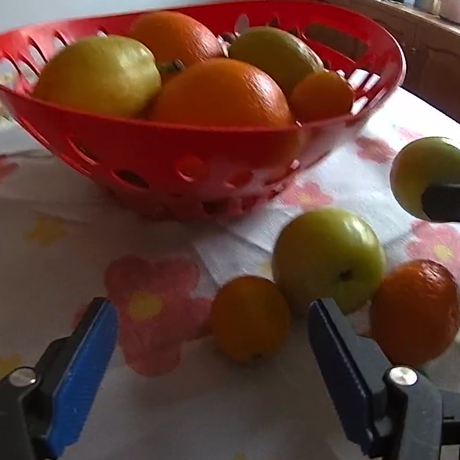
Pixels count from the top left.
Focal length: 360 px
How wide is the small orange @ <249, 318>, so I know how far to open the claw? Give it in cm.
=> About 3.2 centimetres.
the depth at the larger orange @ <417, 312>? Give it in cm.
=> About 12.2 centimetres.
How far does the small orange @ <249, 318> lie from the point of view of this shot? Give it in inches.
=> About 5.1 inches.
